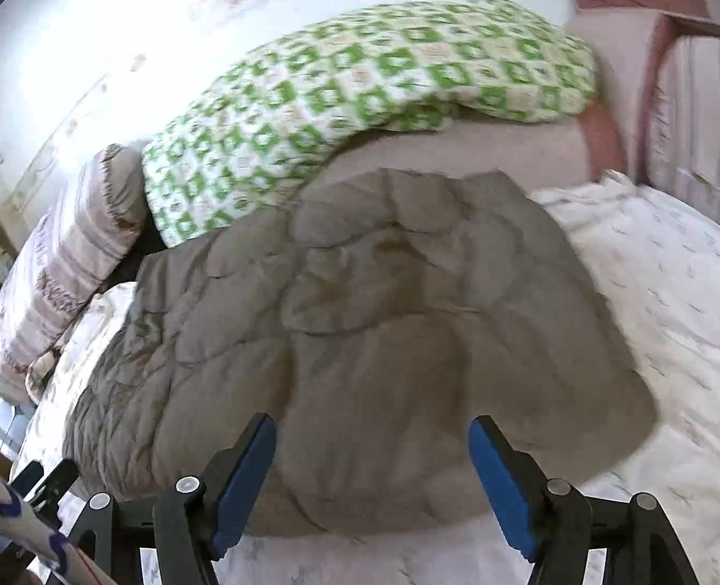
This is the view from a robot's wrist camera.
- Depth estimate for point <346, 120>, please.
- 0.353 metres
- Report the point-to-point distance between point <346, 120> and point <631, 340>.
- 0.377 metres
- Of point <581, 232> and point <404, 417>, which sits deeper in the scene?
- point <581, 232>
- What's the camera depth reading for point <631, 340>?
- 0.217 metres
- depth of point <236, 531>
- 0.061 metres
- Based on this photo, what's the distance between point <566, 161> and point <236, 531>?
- 0.560 metres
